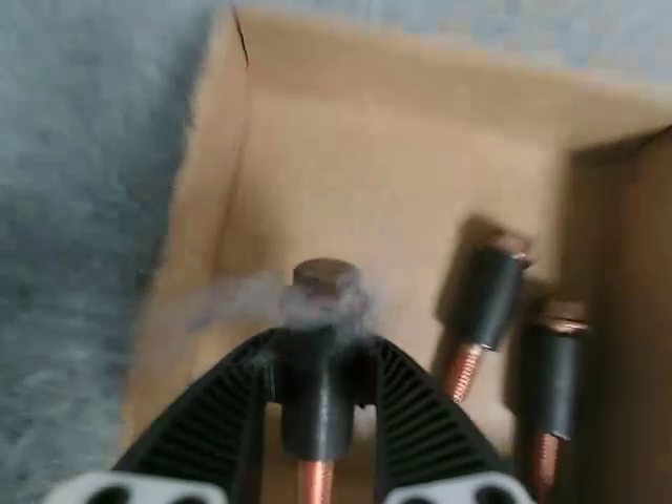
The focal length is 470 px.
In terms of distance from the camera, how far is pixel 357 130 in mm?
194

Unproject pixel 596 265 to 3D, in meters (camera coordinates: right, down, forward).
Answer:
(0.098, 0.005, 0.189)

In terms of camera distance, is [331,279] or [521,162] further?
[521,162]

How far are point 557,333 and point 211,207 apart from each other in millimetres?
129

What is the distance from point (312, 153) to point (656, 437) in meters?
0.153

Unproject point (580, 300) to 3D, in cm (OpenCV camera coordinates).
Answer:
(9.1, 1.9, 18.7)

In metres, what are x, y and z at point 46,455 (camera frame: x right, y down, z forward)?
(-0.108, 0.072, 0.169)

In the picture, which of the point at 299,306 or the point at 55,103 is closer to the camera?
the point at 299,306

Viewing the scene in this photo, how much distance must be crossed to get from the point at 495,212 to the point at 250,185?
0.323 feet

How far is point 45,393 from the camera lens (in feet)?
0.564

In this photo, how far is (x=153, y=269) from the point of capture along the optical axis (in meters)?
0.181

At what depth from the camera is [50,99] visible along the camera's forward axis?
19.0cm

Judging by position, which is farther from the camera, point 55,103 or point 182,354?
point 55,103

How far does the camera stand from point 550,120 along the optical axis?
0.584ft

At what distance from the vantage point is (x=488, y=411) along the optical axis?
0.178m

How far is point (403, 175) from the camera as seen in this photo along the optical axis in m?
0.192

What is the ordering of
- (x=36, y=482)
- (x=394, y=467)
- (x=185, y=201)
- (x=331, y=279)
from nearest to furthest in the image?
1. (x=394, y=467)
2. (x=331, y=279)
3. (x=185, y=201)
4. (x=36, y=482)

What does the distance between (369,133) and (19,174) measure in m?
0.138

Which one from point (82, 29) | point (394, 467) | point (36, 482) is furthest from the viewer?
point (82, 29)

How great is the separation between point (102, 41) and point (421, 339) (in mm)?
178

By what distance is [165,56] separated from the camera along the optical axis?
197 millimetres

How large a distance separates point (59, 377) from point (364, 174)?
0.137m

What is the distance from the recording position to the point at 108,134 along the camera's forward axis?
0.620ft
